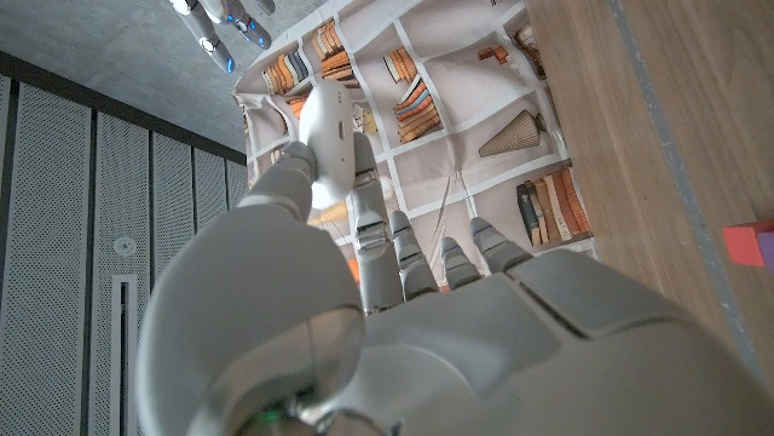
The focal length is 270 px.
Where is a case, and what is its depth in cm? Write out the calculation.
Pixel: (324, 139)
Opposite edges: (323, 80), (330, 206)
Apparent size = sqrt((330 - 323)^2 + (206 - 80)^2) = 126 px
True size: about 6.0 cm
Distance = focal length * true size / apparent size = 270 * 6.0 / 126 = 12.9 cm
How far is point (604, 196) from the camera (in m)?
0.435
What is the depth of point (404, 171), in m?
0.655
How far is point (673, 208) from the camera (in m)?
0.291
